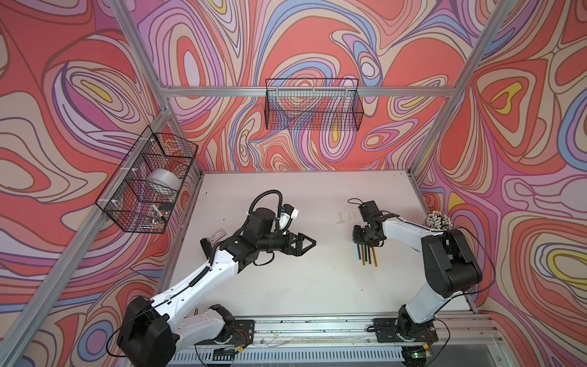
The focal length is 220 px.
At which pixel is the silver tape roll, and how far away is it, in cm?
(167, 183), 73.9 cm
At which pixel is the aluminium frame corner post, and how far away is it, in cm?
(197, 169), 122.3 cm
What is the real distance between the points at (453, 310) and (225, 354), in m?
0.817
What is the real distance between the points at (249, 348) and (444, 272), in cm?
62.6
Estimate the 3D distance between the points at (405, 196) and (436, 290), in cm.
70.2
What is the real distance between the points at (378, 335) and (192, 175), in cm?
111.8
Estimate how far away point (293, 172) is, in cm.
126.2
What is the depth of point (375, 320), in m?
0.766
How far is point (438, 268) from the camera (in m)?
0.479
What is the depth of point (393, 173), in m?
1.256
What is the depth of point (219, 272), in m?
0.501
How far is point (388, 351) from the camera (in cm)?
71.8
